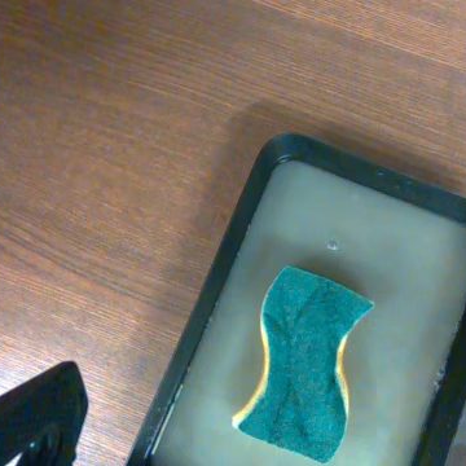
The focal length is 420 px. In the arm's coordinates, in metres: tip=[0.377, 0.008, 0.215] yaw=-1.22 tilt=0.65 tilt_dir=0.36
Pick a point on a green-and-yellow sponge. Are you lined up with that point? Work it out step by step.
Green-and-yellow sponge: at (295, 412)
Going straight down, the gripper lands at: (295, 338)
Gap right in the image ≈ 0.001 m
Gap up in the image ≈ -0.048 m
Image right, in the arm's axes = (cos(yaw), sin(yaw)) = (cos(-1.22), sin(-1.22)) = (0.344, -0.939)
Image up, in the arm's axes = (-sin(yaw), cos(yaw)) = (0.939, 0.344)
Move = gap right · image right + gap up · image up = 0.001 · (0.344, -0.939) + (-0.048) · (0.939, 0.344) = (-0.045, -0.017) m
Target = tip + move = (0.377, 0.008) + (-0.045, -0.017) = (0.332, -0.009) m
Length of the move = √((-0.045)² + (-0.017)²) = 0.048 m
Lined up (within 0.02 m)? 0.048 ≥ 0.02, so no
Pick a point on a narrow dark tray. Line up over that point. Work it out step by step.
Narrow dark tray: at (286, 148)
Going straight down, the gripper lands at: (295, 338)
Gap right in the image ≈ -0.008 m
Gap up in the image ≈ 0.139 m
Image right, in the arm's axes = (cos(yaw), sin(yaw)) = (cos(-1.22), sin(-1.22)) = (0.344, -0.939)
Image up, in the arm's axes = (-sin(yaw), cos(yaw)) = (0.939, 0.344)
Move = gap right · image right + gap up · image up = -0.008 · (0.344, -0.939) + 0.139 · (0.939, 0.344) = (0.128, 0.055) m
Target = tip + move = (0.377, 0.008) + (0.128, 0.055) = (0.505, 0.063) m
Length of the move = √(0.128² + 0.055²) = 0.139 m
Lined up already (within 0.02 m)? 0.139 ≥ 0.02, so no
